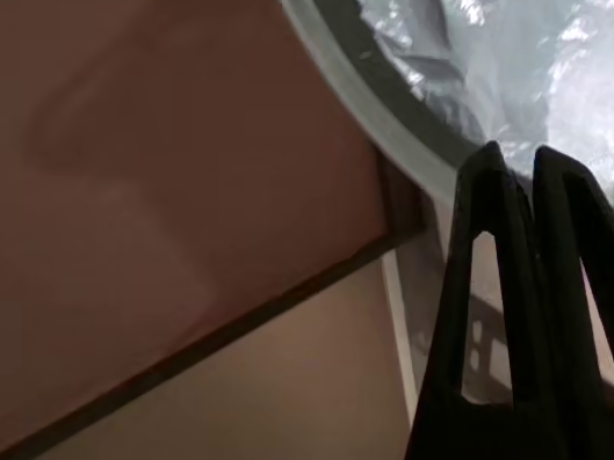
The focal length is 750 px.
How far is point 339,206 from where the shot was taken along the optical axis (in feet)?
2.698

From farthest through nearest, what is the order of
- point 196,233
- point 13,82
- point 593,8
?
point 196,233 → point 13,82 → point 593,8

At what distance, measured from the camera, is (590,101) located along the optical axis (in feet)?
0.786

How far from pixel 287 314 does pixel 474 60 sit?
59.9 cm

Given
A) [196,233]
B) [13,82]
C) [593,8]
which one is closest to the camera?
[593,8]

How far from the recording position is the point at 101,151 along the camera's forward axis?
651 millimetres

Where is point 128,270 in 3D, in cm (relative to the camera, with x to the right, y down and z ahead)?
(-15.2, 3.5, 70.9)

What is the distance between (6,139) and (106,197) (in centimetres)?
9.2

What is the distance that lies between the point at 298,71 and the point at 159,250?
21.0 centimetres

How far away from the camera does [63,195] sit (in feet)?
2.132

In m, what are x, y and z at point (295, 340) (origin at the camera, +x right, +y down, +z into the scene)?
(-0.009, 0.123, 0.866)

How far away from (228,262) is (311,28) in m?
0.489

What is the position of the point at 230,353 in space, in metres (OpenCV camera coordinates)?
(-0.075, 0.128, 0.819)

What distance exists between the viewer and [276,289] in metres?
0.822

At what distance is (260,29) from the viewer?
68.5cm

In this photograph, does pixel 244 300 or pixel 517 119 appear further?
pixel 244 300

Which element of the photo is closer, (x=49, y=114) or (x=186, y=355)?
(x=49, y=114)

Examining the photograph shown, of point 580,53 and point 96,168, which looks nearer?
point 580,53

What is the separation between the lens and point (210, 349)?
79.5 cm

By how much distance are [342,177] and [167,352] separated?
245mm

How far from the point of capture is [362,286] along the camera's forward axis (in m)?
0.901

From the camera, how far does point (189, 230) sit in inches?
28.71

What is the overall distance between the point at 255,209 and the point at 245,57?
0.153 meters
